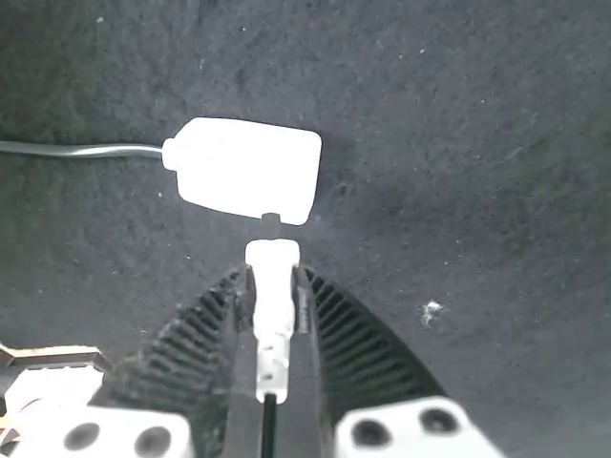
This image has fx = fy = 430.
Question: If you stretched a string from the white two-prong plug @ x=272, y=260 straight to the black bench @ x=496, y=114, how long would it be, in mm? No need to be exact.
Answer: 92

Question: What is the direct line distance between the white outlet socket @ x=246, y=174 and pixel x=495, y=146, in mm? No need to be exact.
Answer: 89

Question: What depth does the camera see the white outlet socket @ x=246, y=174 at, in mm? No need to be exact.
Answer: 152

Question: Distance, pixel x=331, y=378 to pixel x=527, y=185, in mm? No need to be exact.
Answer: 116

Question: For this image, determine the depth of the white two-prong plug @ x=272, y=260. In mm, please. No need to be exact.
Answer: 130

